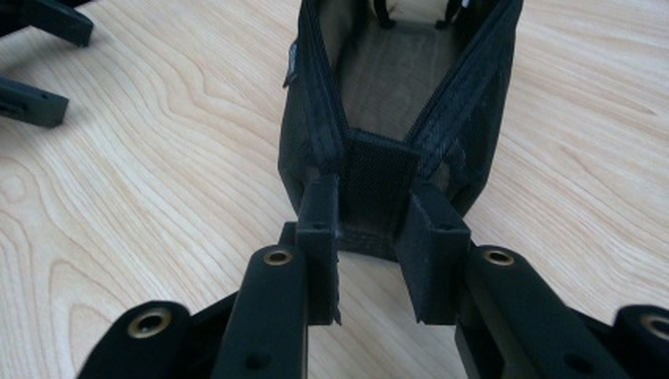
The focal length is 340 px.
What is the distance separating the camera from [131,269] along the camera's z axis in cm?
15.8

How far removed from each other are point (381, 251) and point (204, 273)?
0.080 metres

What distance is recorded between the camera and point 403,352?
0.427 ft

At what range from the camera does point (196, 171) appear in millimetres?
189

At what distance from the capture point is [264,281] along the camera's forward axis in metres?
0.064

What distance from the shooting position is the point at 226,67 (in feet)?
0.798

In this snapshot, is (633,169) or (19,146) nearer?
(633,169)

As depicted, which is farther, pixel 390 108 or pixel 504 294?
pixel 390 108

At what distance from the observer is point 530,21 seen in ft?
0.827

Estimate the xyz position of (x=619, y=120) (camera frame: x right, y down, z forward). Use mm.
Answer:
(160, -38, 191)

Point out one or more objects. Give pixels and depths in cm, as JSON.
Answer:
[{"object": "open pouch", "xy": [395, 95], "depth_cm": 21.2}]

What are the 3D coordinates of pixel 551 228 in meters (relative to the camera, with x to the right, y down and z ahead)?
(0.099, 0.018, 0.156)

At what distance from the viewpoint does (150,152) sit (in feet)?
0.657

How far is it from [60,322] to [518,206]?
0.212 m

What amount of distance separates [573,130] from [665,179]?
0.150ft

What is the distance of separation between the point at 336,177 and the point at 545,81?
0.189 m

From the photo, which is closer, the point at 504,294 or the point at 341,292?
the point at 504,294

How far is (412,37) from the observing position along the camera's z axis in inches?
9.70
